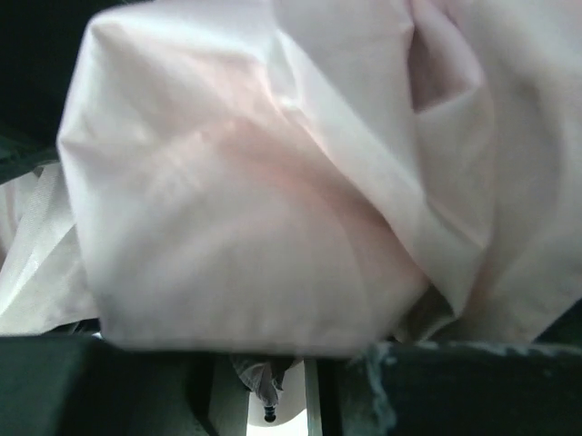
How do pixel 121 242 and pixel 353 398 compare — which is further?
pixel 121 242

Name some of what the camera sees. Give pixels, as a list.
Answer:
- pink cloth (267, 200)

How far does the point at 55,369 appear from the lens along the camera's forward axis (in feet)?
0.11

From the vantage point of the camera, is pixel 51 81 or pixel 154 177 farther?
pixel 51 81

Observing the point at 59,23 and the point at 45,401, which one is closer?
the point at 45,401

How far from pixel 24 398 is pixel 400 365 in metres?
0.03

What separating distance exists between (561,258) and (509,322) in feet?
0.05

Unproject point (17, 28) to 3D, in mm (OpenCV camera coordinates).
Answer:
(-59, -41, 85)

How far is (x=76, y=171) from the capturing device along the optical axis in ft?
0.23

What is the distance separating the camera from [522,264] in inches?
3.01

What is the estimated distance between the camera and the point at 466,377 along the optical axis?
0.106ft

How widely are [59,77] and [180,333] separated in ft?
0.23

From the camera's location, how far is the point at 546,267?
0.08 metres

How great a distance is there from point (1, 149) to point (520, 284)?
11.6 cm

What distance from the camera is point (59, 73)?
92 mm

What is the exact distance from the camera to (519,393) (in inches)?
1.24

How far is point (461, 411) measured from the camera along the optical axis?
0.03 meters

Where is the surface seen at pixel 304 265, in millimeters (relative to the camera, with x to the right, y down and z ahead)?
(2, 8, 63)
